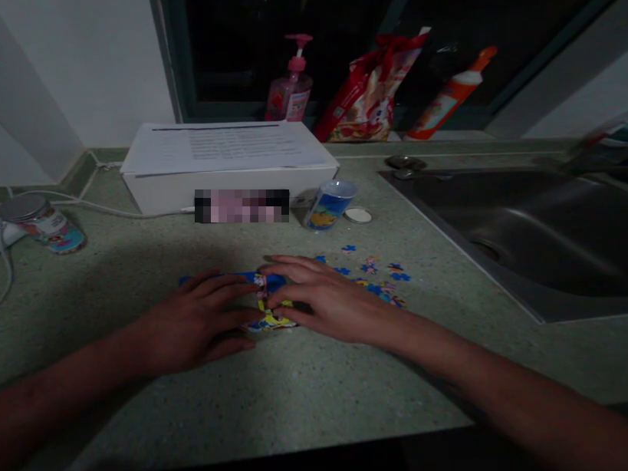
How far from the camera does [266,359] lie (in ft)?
0.94

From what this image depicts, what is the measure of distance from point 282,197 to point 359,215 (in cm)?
16.0

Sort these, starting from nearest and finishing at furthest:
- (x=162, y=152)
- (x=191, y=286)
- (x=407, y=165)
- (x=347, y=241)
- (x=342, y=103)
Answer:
(x=191, y=286)
(x=162, y=152)
(x=347, y=241)
(x=342, y=103)
(x=407, y=165)

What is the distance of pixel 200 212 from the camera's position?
38.1 cm

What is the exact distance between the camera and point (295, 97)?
48.3cm

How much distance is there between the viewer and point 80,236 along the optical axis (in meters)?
0.29

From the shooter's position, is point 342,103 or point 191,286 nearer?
point 191,286

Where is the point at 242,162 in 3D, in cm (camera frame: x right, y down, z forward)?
(-11.1, -15.5, 35.6)

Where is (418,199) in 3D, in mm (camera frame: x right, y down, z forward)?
(217, -107, 608)

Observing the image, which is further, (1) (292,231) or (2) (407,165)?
(2) (407,165)

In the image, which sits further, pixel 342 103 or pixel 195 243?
pixel 342 103

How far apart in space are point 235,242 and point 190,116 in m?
0.47

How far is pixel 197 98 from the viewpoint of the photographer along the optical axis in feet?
1.66

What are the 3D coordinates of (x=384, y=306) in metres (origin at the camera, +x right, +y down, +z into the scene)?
(0.067, 0.095, 0.287)

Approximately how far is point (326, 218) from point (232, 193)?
0.17 meters

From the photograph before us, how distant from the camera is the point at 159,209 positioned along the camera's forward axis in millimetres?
357

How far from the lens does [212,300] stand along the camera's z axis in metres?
0.25

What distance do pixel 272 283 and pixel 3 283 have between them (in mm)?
384

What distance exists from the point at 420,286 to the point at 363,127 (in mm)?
451

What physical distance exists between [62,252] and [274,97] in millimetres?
559

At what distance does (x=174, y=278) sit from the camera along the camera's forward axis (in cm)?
31.2

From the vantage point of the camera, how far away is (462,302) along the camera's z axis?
424mm

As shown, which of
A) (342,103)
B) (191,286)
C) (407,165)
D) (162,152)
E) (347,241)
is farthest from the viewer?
(407,165)
